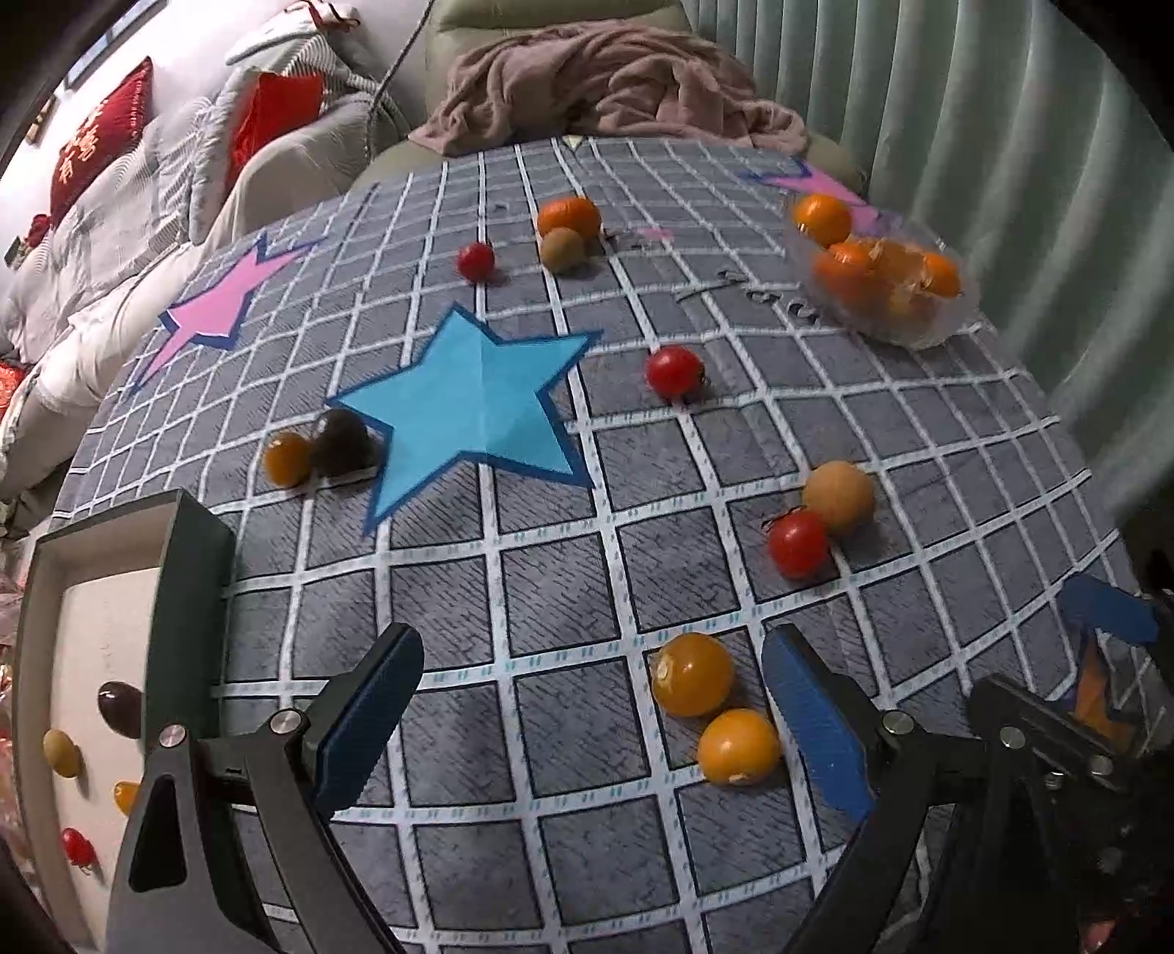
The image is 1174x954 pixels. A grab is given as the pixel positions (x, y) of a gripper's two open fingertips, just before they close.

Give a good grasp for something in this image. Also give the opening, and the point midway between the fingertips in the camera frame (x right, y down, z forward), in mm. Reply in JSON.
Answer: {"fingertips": [[247, 471], [407, 442]], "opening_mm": 87, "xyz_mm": [-116, -19, 166]}

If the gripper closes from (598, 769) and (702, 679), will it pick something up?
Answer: No

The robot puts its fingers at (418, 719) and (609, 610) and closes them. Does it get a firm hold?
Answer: No

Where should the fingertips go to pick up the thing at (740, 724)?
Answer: [[638, 754], [771, 674]]

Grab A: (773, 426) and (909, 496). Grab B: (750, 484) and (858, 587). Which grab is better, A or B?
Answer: B

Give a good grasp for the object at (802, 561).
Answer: [[768, 476], [856, 574]]

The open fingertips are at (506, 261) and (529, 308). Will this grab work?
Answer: No

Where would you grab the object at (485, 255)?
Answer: [[440, 285], [513, 255]]

